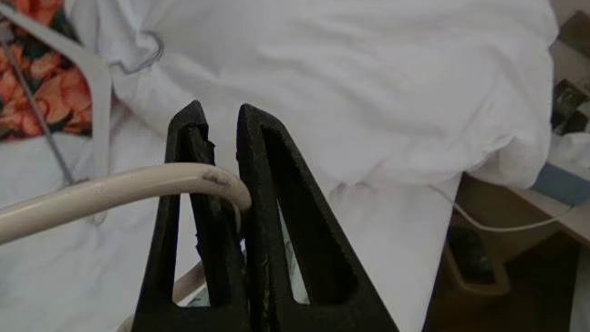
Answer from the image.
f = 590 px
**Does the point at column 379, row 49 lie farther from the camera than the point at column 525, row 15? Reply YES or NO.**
NO

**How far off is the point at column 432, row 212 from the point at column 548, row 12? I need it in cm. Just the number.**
41.7

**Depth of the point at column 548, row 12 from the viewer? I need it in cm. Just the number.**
115.5

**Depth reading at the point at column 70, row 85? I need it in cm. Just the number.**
91.4

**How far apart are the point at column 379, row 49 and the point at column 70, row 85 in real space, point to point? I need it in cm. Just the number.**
49.5

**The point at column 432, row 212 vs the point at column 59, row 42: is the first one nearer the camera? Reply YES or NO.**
NO

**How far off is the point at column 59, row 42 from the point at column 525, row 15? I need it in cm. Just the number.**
81.0

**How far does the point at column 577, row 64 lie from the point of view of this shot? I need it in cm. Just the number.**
166.7

